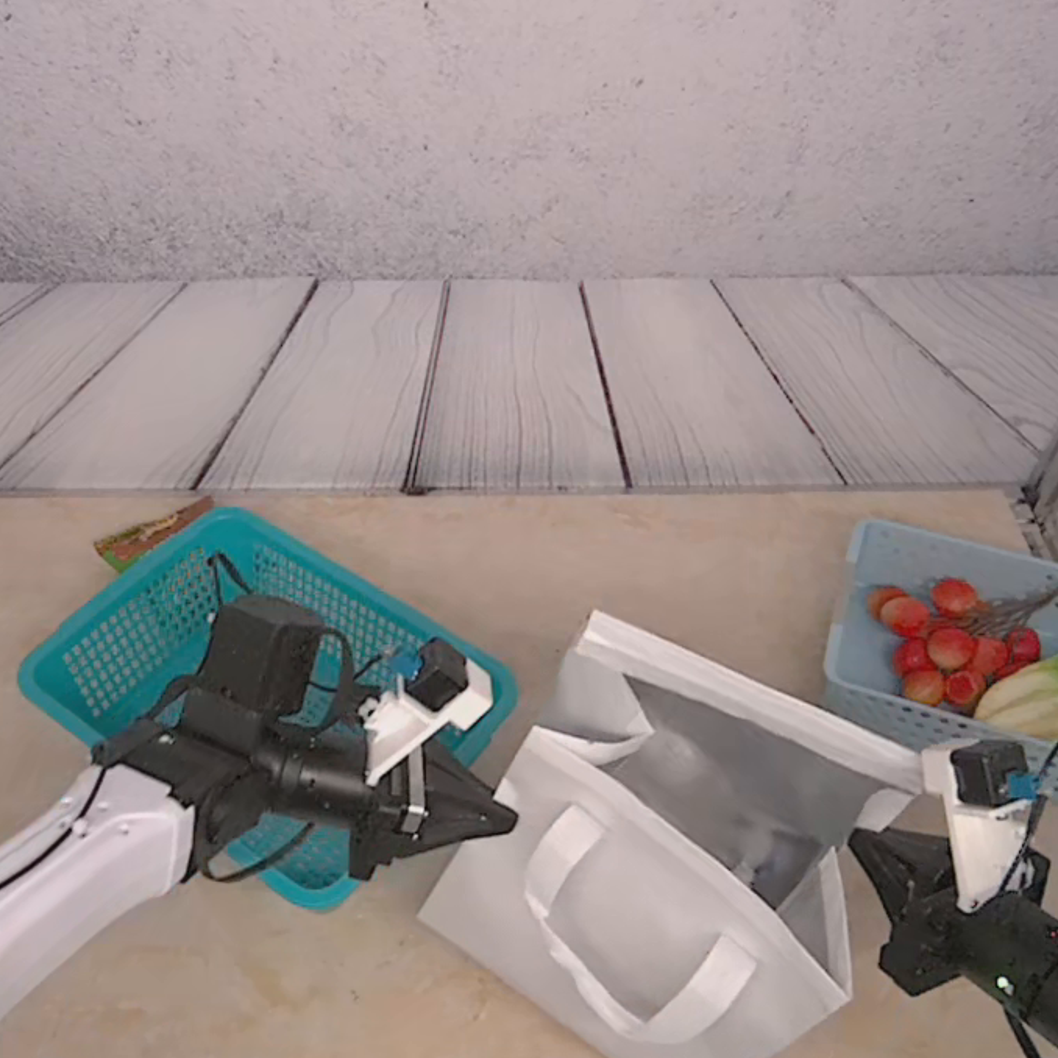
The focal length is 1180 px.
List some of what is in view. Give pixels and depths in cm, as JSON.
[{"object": "green brown snack packet", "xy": [117, 548], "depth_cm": 117.5}]
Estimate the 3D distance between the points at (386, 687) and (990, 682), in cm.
61.2
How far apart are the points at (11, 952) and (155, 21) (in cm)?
71.9
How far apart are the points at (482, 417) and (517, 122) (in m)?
0.308
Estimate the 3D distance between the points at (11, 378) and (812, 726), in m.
0.836
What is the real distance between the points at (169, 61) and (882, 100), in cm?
57.4
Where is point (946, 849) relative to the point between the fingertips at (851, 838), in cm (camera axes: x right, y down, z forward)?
1.6, -1.7, -10.4
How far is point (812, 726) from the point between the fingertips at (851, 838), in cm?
10.7
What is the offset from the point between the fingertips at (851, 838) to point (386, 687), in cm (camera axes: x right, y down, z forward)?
-29.9, -10.4, -7.0
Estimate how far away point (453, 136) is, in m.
0.976
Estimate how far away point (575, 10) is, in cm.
90.4
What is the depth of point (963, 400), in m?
1.190
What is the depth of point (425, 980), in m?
0.895
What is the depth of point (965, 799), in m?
0.654
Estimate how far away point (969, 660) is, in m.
1.049
